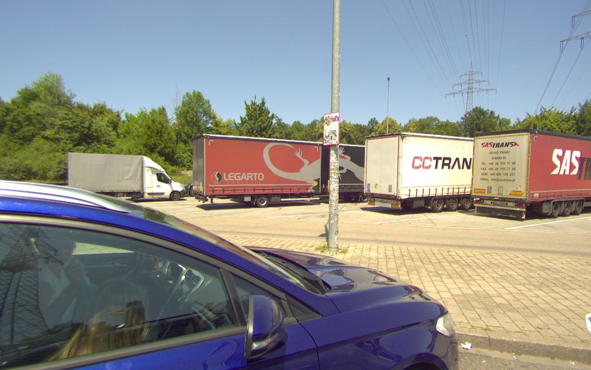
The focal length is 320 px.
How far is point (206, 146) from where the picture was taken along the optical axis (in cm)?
1726

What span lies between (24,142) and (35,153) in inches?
281

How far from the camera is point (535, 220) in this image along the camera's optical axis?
1420 cm

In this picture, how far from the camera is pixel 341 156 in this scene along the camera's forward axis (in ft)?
72.5

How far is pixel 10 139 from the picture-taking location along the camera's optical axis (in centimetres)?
3785

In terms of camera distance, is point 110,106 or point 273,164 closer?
point 273,164

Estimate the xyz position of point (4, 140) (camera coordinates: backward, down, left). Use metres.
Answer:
(-35.84, -4.87, 33.05)

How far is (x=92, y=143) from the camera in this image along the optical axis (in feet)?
119

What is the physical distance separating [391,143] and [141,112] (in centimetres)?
3884

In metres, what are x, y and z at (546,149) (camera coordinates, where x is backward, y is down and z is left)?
(-15.30, -1.60, -11.93)

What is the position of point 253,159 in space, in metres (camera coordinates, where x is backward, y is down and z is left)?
(-18.78, -1.46, 2.46)

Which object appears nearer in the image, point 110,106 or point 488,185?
point 488,185

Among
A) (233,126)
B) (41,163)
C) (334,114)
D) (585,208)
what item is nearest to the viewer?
(334,114)

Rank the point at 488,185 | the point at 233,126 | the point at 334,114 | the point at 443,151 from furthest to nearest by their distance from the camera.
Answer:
the point at 233,126 → the point at 443,151 → the point at 488,185 → the point at 334,114

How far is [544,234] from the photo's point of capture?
10212mm

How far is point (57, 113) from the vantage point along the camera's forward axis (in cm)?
3540

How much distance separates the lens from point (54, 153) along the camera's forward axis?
91.9 feet

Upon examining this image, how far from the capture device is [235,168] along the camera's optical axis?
59.7 ft

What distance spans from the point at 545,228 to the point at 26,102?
57.0 m

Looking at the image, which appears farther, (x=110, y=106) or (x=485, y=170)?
(x=110, y=106)

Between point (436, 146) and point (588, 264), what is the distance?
12.2 meters

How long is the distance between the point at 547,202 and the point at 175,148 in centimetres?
3520

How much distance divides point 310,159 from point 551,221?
496 inches
